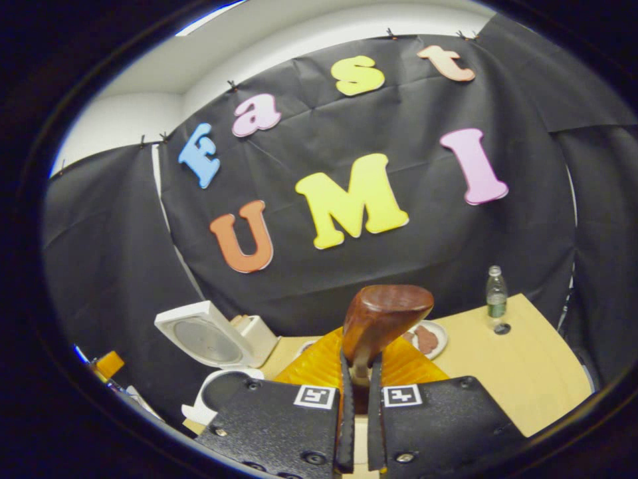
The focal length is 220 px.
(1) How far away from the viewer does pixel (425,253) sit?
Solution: about 66.8 cm
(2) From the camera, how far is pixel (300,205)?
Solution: about 79.7 cm
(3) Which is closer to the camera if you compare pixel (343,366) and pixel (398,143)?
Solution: pixel (343,366)
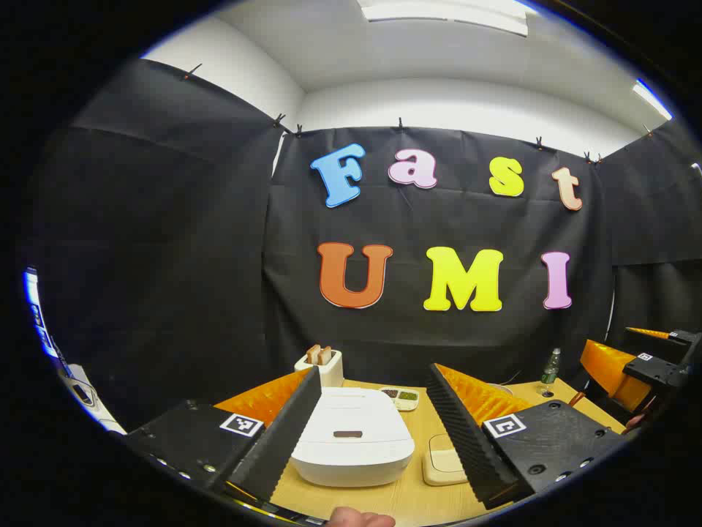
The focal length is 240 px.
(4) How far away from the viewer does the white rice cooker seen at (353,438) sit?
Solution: about 29.8 cm
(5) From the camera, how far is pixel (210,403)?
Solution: about 65.0 cm
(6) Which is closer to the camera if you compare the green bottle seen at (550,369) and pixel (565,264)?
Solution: the green bottle seen at (550,369)
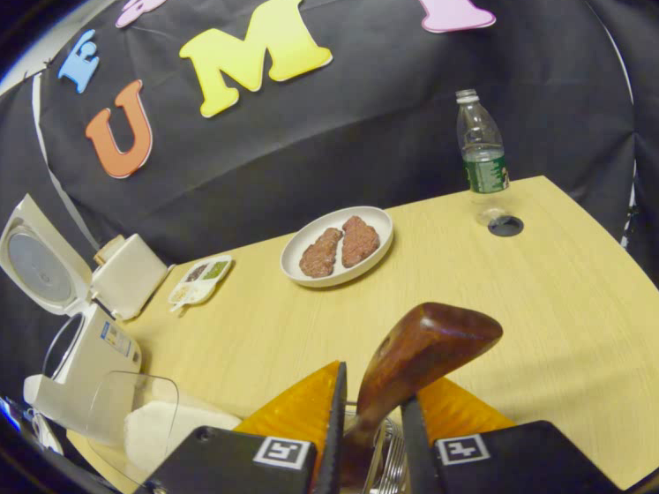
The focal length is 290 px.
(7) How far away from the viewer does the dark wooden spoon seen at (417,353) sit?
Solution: about 7.8 cm
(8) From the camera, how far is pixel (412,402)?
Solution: about 9.5 cm
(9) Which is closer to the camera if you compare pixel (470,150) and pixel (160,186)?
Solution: pixel (470,150)
